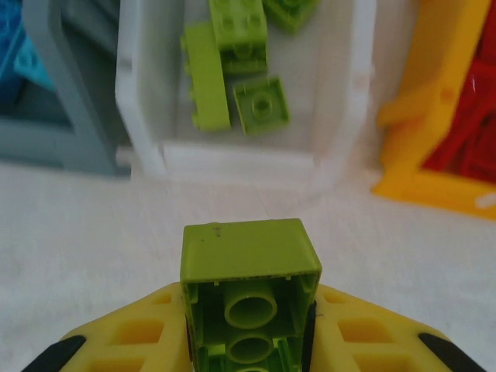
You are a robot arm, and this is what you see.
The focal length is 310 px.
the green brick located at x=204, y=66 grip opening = 0.02 metres.
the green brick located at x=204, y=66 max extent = 0.06 metres.
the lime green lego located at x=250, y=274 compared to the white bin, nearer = The lime green lego.
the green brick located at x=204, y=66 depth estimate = 0.19 metres.
